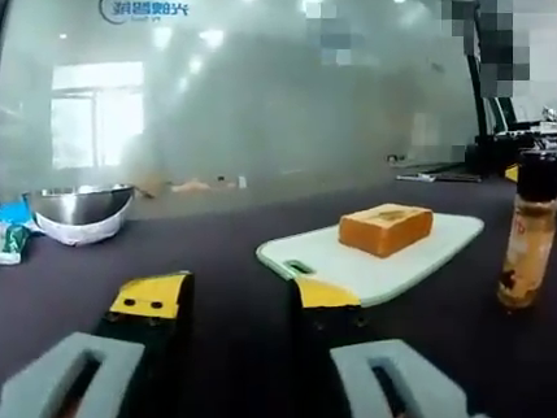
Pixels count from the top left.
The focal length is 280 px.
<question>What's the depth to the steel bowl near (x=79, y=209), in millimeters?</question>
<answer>319</answer>
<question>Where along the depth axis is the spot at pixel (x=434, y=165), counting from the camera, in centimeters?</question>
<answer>119.9</answer>
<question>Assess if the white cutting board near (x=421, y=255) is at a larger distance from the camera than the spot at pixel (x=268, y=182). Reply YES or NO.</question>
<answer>NO</answer>
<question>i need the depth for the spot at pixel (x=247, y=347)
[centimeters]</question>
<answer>17.4</answer>
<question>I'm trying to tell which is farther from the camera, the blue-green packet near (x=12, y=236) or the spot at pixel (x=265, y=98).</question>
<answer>spot at pixel (x=265, y=98)</answer>
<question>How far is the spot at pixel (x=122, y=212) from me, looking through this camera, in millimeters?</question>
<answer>380</answer>
